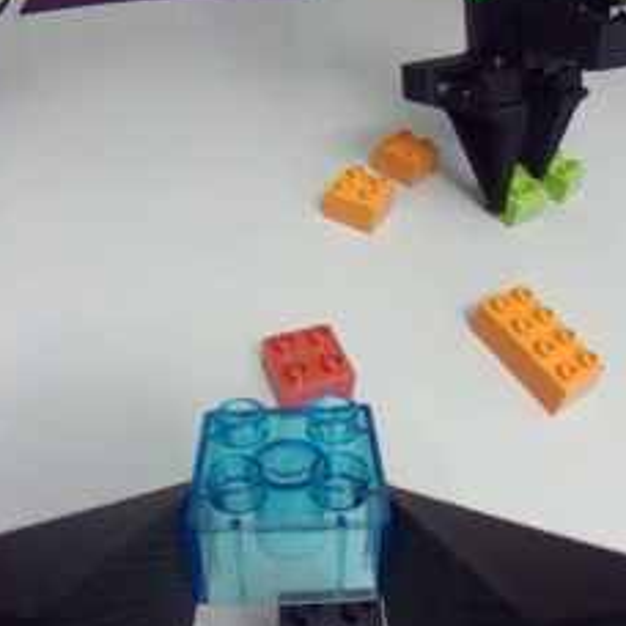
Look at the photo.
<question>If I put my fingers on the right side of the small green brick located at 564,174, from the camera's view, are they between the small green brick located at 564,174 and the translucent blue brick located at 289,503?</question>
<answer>no</answer>
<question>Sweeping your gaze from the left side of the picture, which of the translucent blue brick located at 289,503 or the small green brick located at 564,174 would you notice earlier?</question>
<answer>the translucent blue brick</answer>
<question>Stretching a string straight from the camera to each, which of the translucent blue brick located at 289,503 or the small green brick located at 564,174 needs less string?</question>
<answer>the translucent blue brick</answer>
